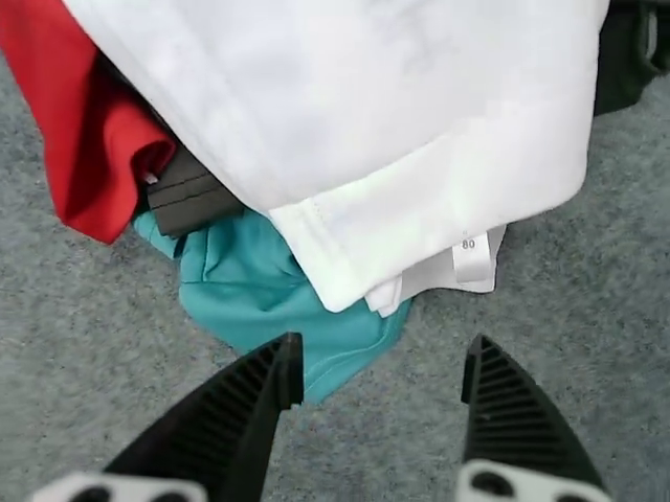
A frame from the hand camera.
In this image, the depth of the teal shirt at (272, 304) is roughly 224 mm.
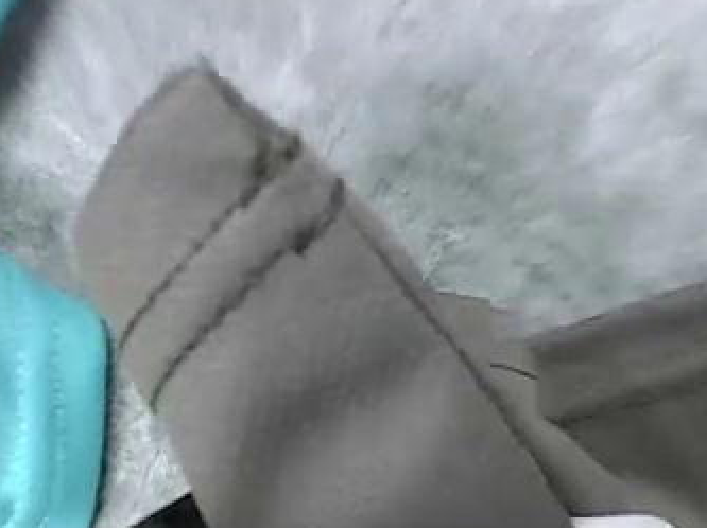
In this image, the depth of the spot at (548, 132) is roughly 179 mm.
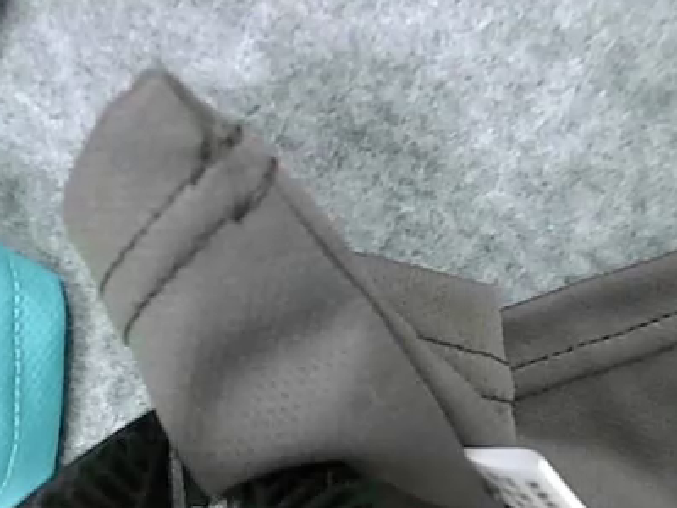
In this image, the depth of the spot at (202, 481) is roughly 110 mm.
